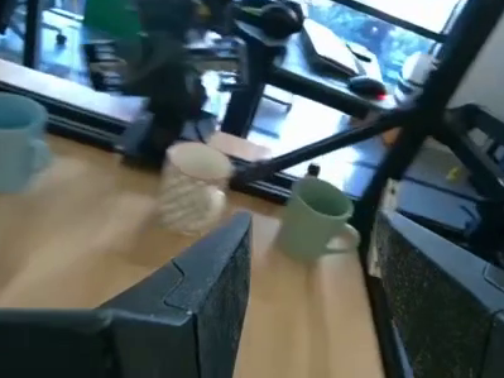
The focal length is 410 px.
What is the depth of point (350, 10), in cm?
352.6
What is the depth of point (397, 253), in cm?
9.0
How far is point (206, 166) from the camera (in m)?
0.527
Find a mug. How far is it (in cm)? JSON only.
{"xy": [0, 118], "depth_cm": 51.2}
